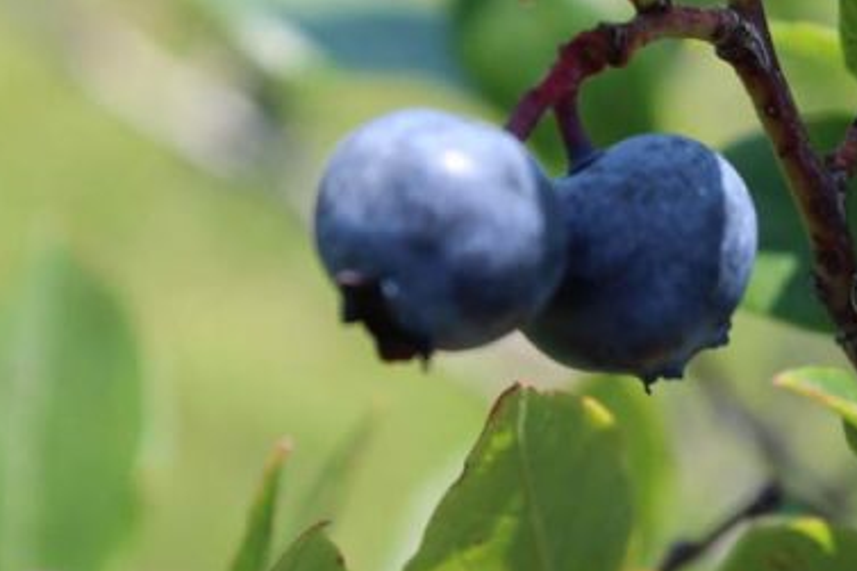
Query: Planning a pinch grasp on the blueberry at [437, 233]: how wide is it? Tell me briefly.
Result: About 0.014 meters, judging by the image.
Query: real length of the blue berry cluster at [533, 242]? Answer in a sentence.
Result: It measures roughly 0.025 meters.
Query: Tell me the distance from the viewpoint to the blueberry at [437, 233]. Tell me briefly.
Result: Estimated at 0.168 meters.
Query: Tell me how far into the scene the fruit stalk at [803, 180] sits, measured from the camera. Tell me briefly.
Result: 0.191 meters.
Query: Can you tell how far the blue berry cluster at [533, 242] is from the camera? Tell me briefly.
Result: About 0.169 meters.
